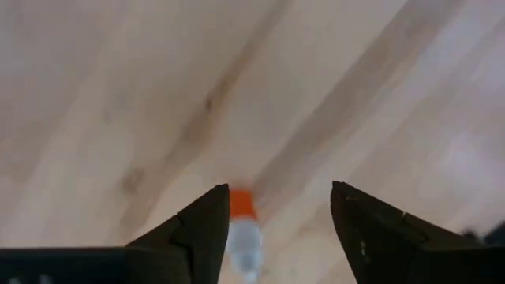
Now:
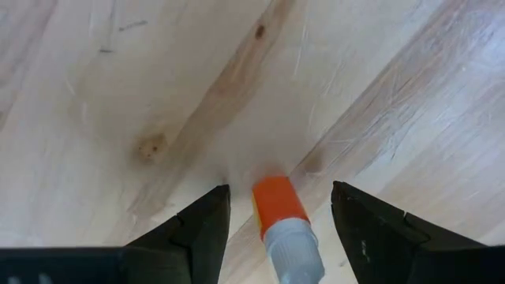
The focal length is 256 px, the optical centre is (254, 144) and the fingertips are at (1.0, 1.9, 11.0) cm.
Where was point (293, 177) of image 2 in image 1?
[253, 190]
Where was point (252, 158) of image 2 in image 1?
[218, 177]
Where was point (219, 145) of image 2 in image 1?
[189, 171]
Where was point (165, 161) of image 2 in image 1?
[145, 189]
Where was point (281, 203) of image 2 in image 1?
[242, 211]
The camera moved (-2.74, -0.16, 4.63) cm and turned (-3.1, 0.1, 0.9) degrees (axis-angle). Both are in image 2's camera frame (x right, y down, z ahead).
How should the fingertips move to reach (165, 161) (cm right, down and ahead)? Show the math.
In image 1: (145, 189)
Lens distortion: small
Without the rotation = (145, 189) rotated by (3.1, -0.1, -0.9) degrees = (146, 177)
Disparity in x = 146 - 165 = -19 px
Pixels from centre = 146 - 254 = -108 px
Depth = (focal length * move right - pixels from centre * move ahead) / disparity = (256 * (-2.74) - (-108) * 4.63) / (-19) = (-701.44 - (-500.04)) / (-19) = -201.4 / (-19) = 10.6 cm
Right of the camera = (x - centre x) * depth / focal length = (165 - 254) * 10.6 / 256 = -3.7 cm
Down from the camera = (y - centre y) * depth / focal length = (161 - 144) * 10.6 / 256 = 0.7 cm
From the fingertips = (right, down, depth) - fingertips = (-3.7, 0.7, 10.6) - (1.0, 1.9, 11.0) = (-4.7, -1.2, -0.4) cm
If I closed now, would that point be between the fingertips? maybe
